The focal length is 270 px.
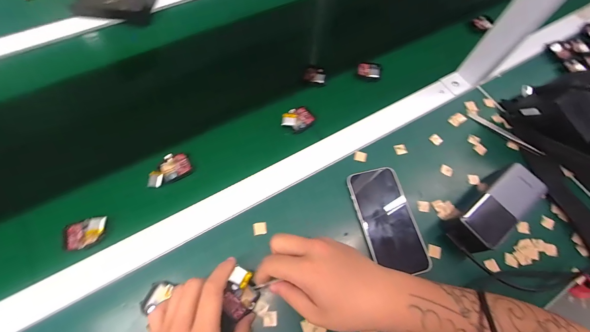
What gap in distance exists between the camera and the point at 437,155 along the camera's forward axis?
1.375ft

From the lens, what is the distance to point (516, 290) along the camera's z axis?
12.95 inches

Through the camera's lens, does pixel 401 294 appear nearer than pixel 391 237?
Yes

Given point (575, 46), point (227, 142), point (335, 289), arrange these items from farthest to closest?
point (575, 46)
point (227, 142)
point (335, 289)

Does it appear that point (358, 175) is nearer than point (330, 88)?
Yes

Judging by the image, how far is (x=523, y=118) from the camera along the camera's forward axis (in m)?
0.419

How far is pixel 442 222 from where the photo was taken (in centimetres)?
37.7

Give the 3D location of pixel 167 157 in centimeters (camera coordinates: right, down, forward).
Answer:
(-18.2, -1.3, 38.4)

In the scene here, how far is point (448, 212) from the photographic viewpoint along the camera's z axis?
379 mm

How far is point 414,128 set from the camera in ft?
1.409

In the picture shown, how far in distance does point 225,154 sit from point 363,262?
28.0 centimetres

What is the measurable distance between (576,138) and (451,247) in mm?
232

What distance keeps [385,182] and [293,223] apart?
0.160 meters

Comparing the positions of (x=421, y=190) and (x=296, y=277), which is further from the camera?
(x=421, y=190)

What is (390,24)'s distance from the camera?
68.8 centimetres

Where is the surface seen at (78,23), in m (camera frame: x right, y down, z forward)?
(-0.387, -0.255, 0.483)

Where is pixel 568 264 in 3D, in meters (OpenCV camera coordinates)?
(0.364, 0.131, 0.360)

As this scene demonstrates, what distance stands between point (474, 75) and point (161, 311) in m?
0.584

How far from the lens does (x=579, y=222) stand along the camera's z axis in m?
0.385

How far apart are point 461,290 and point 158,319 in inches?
12.19

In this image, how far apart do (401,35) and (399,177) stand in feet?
1.472

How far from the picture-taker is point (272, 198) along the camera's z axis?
17.68 inches

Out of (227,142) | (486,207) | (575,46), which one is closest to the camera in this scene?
(486,207)
